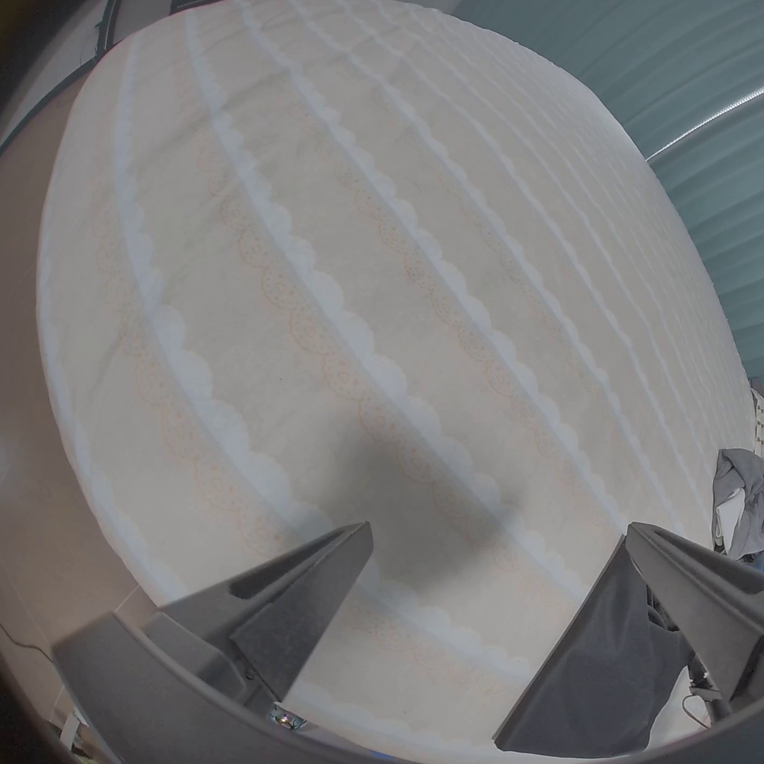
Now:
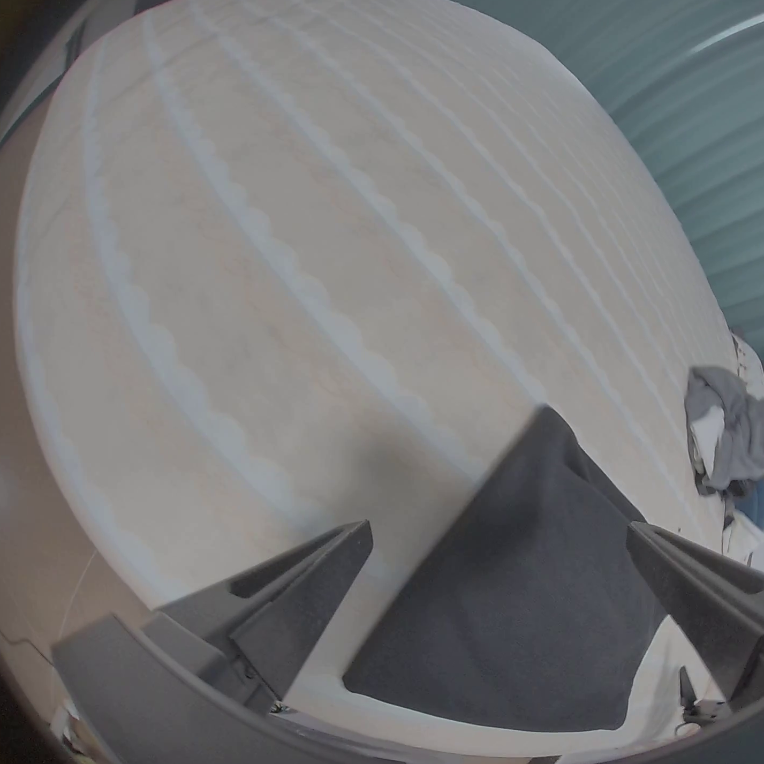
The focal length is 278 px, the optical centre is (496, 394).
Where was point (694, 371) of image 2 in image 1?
[723, 453]
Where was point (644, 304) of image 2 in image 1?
[691, 403]
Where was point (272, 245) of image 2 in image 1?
[447, 443]
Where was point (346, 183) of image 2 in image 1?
[496, 353]
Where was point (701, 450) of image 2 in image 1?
[722, 529]
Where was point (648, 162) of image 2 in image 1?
[684, 216]
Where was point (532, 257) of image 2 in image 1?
[625, 397]
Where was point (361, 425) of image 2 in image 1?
[523, 585]
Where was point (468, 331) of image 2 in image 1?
[586, 490]
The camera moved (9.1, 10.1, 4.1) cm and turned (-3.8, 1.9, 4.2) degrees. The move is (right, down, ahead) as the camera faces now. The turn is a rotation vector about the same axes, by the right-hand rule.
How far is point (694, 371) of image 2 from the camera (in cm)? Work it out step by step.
In image 1: (723, 453)
Lens distortion: too large to triangulate
Estimated depth ≈ 45.5 cm
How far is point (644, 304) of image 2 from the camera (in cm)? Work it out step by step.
In image 1: (691, 403)
Lens distortion: too large to triangulate
Estimated depth ≈ 37.9 cm
